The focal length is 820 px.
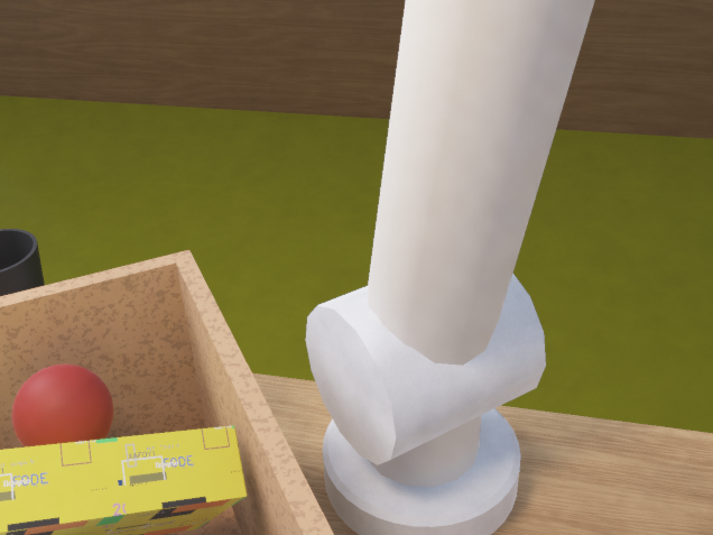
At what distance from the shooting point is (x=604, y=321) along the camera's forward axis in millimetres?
1714

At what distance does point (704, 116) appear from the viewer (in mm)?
2370

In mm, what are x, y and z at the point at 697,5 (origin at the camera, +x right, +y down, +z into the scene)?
(897, -691, 2214)

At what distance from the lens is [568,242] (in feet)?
6.449

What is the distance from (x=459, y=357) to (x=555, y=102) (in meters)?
0.164

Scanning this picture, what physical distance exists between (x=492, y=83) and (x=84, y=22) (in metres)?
2.602

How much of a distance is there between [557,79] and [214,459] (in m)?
0.244

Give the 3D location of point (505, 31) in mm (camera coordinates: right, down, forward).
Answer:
(58, -93, 328)

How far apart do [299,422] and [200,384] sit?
0.107 metres

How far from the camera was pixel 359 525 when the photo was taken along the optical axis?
536 millimetres

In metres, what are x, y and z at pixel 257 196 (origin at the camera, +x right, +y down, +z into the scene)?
(-0.267, -0.190, 2.202)

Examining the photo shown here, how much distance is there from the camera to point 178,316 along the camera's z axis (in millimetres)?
537

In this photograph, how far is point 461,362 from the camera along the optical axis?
1.552 ft

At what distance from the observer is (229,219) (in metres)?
2.107

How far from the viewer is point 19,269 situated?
0.626 m

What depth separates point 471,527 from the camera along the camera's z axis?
523 millimetres
